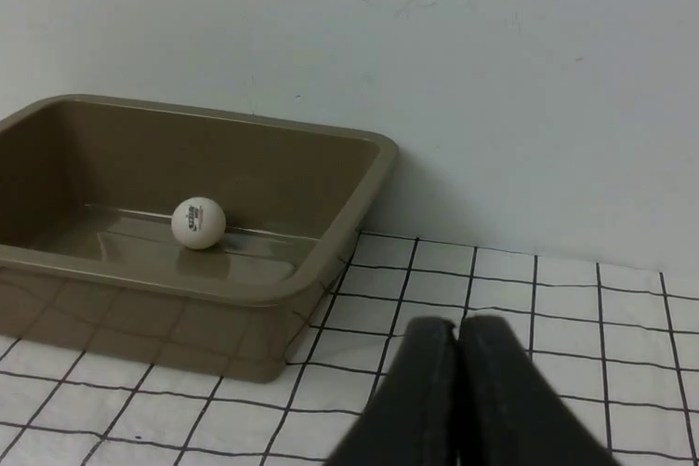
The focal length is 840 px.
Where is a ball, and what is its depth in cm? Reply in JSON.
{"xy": [199, 217], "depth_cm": 66.1}
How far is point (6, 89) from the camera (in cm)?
72.7
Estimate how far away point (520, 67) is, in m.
0.61
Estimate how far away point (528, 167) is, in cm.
64.9
